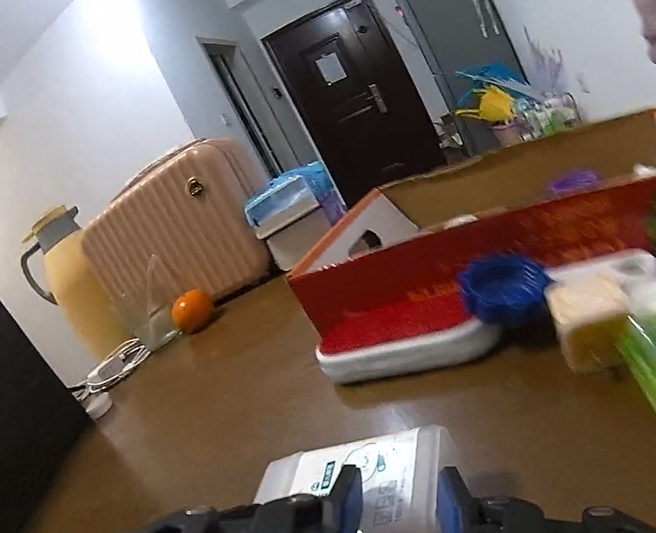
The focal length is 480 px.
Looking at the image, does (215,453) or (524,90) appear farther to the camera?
(524,90)

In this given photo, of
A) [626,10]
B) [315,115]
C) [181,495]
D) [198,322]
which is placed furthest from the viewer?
[315,115]

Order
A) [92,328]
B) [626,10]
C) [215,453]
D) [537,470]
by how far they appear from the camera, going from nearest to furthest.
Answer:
[537,470], [215,453], [92,328], [626,10]

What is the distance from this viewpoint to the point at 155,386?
555mm

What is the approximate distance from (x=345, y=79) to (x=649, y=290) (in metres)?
4.856

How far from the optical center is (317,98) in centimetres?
479.3

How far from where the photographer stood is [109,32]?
8.829ft

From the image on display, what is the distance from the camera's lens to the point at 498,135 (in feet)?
9.003

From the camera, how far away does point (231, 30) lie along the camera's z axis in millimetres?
4148

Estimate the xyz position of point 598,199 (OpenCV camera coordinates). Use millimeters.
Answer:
(153, -46, 245)

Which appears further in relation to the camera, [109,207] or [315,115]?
[315,115]

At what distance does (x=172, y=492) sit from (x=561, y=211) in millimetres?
326

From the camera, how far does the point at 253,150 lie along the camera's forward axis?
144.91 inches

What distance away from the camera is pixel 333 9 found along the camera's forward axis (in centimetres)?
441.1

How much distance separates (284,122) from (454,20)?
2.208m

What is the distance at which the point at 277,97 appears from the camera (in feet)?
15.248

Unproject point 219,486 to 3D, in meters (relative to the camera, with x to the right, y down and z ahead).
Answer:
(-0.076, 0.141, 0.288)

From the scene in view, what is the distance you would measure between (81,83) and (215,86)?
1.023 m

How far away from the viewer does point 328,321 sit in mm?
369

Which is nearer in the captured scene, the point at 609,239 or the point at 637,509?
the point at 637,509

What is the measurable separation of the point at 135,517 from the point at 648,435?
0.342m

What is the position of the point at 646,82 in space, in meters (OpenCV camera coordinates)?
(0.856, -0.581, 1.079)

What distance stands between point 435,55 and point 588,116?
53.86 inches
